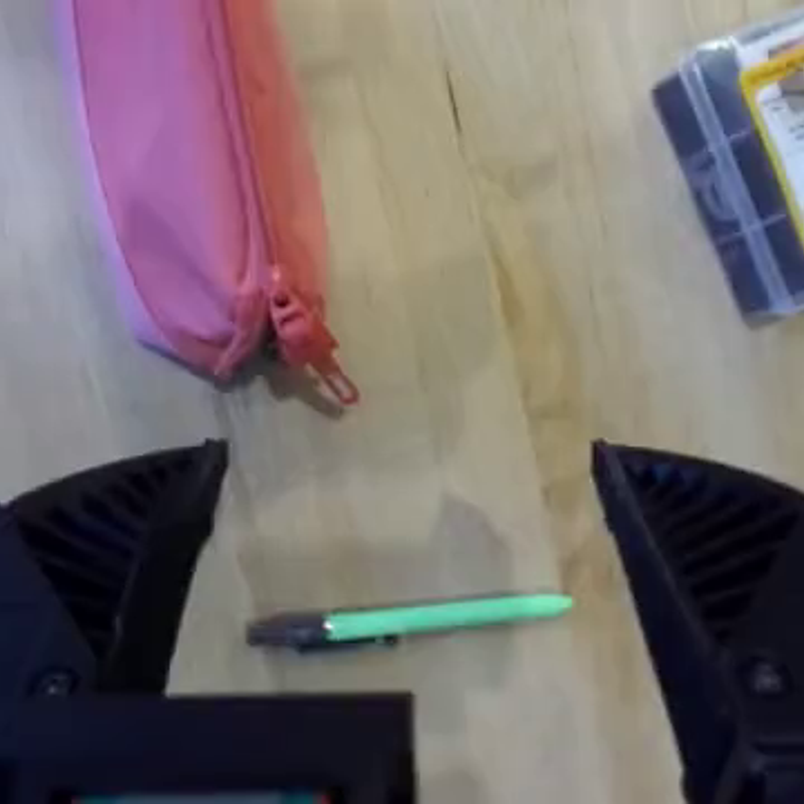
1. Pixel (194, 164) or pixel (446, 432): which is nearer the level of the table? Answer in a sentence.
It's pixel (446, 432).
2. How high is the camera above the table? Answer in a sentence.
The camera is at 348 millimetres.
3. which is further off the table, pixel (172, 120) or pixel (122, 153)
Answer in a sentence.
It's pixel (172, 120).
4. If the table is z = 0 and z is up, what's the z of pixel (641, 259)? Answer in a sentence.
It's 0 millimetres up.
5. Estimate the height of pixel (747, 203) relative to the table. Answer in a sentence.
It's 34 millimetres up.
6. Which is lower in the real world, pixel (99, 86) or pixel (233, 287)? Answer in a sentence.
Pixel (99, 86) is lower.
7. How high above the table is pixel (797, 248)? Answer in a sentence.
It's 36 millimetres up.
